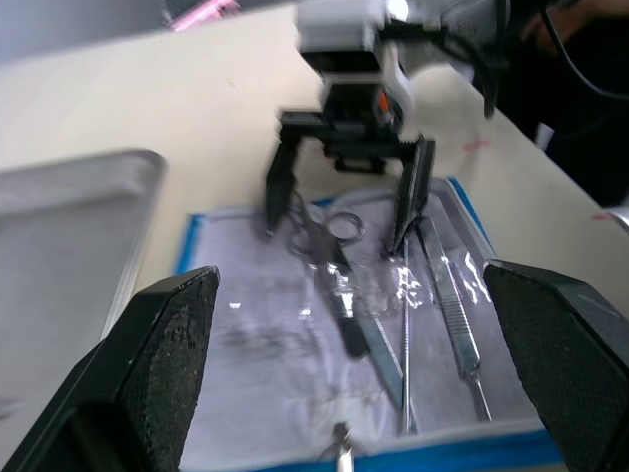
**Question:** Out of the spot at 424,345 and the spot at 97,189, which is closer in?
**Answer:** The spot at 424,345.

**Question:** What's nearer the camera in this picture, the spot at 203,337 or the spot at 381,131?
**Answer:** The spot at 203,337.

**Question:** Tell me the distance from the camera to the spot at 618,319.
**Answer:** 2.5 in.

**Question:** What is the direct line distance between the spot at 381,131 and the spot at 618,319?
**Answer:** 7.4 in.

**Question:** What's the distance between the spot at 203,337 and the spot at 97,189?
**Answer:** 10.5 in.

